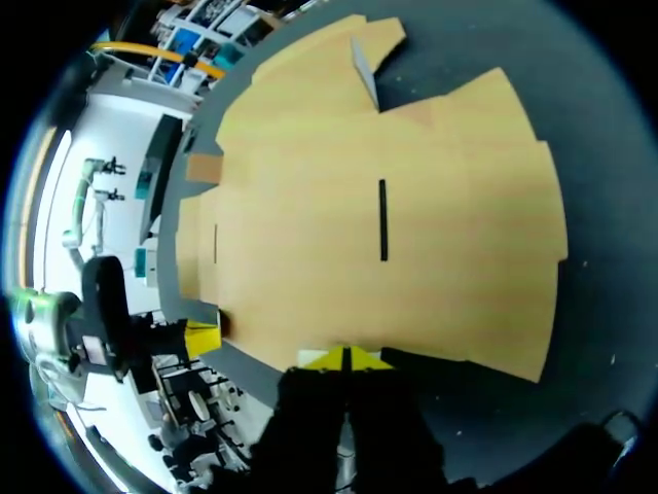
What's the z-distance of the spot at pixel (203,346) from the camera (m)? 0.161 m
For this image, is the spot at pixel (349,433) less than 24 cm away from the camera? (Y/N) Y
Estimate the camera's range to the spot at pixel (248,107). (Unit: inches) 8.2 in
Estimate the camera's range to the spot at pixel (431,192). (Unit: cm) 9.7 cm
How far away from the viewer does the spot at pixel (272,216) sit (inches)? 6.2 in
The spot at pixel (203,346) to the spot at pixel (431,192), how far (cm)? 21.9 cm
